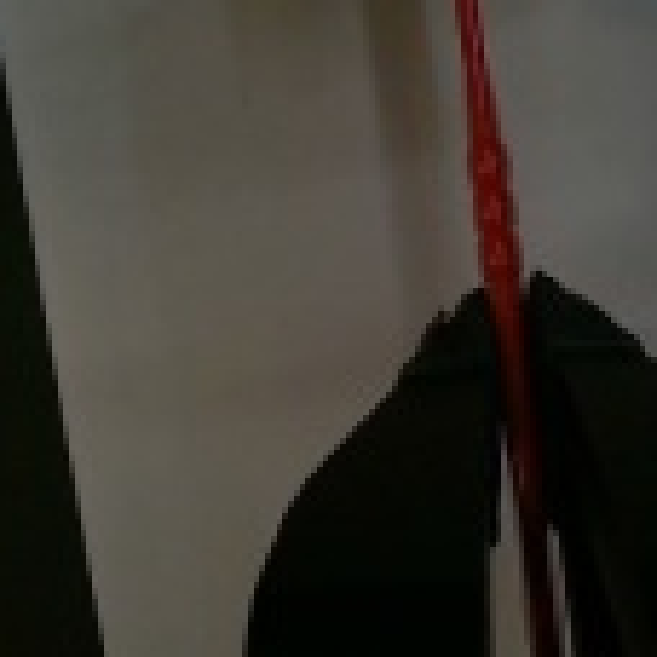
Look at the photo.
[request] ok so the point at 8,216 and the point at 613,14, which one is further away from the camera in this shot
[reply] From the camera's viewpoint, the farther of the point at 8,216 and the point at 613,14 is the point at 8,216.
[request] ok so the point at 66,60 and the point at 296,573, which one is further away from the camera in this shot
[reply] From the camera's viewpoint, the farther of the point at 66,60 and the point at 296,573 is the point at 66,60.
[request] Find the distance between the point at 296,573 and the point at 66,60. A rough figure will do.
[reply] A string stretched from the point at 296,573 to the point at 66,60 would measure 17cm.
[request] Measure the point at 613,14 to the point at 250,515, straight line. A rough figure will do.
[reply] A straight line from the point at 613,14 to the point at 250,515 would be 13cm long.
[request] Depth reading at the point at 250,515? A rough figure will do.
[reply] From the viewpoint of this photo, the point at 250,515 is 23cm away.
